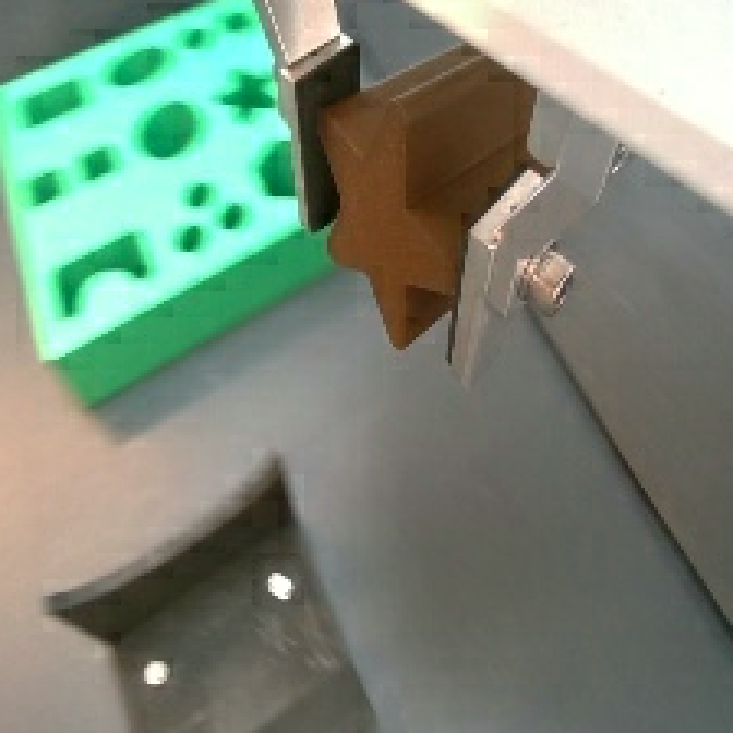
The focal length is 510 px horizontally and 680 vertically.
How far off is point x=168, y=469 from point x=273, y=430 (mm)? 72 millimetres
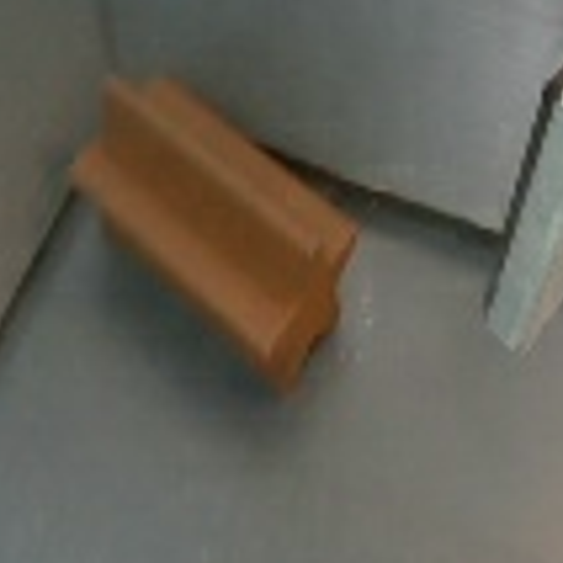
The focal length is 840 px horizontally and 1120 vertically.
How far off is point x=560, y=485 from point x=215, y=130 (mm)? 161 millimetres
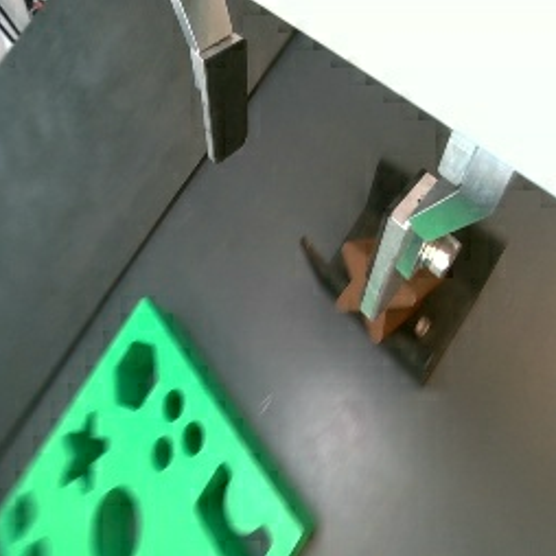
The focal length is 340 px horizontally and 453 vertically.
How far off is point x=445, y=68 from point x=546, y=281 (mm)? 291 millimetres
